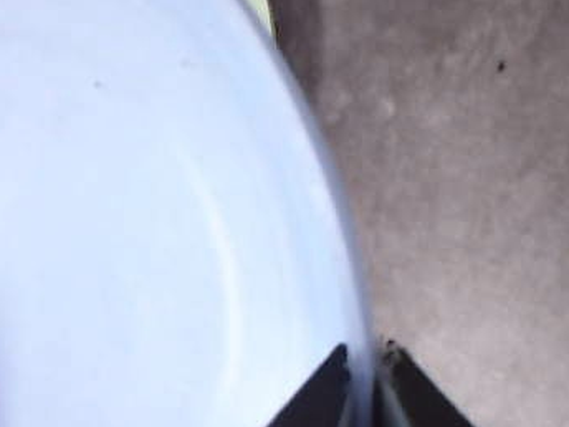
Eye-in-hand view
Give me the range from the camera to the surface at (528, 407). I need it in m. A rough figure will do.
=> 0.30 meters
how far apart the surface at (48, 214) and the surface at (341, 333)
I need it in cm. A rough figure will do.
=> 8 centimeters
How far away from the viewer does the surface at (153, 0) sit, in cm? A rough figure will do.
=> 15 centimeters
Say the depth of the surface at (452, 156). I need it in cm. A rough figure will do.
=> 31 centimeters
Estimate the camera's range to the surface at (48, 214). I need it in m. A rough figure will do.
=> 0.18 meters
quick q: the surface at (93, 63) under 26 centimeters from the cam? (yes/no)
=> yes
